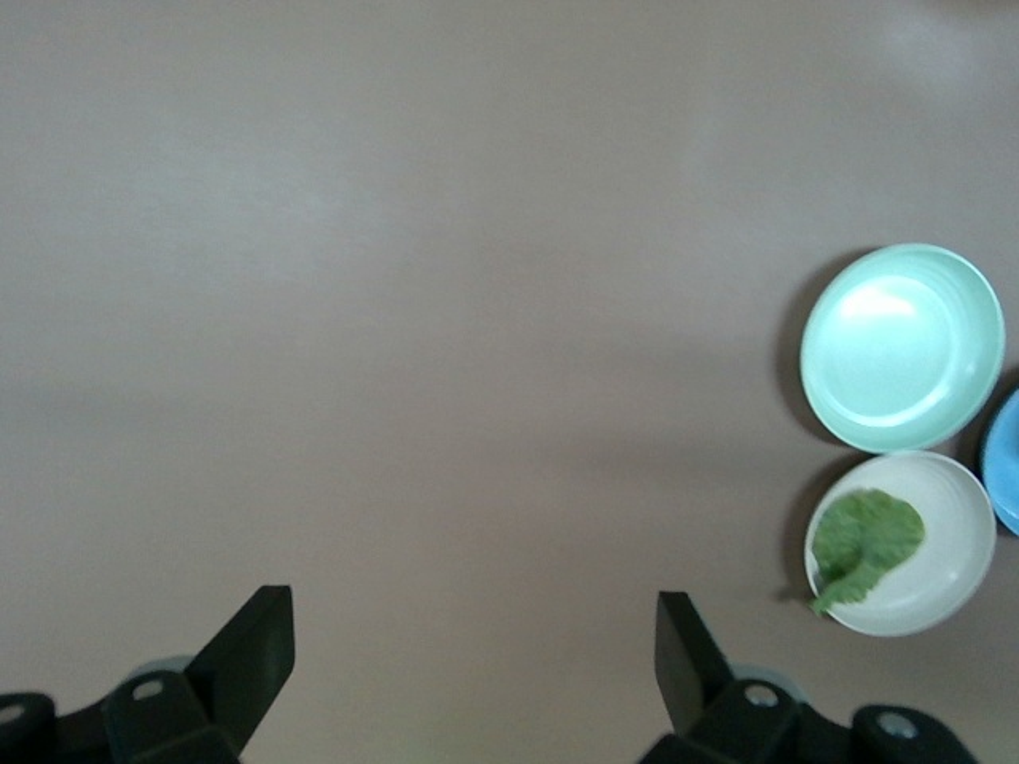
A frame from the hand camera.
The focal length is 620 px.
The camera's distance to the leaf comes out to 0.628 metres.
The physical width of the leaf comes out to 0.114 metres.
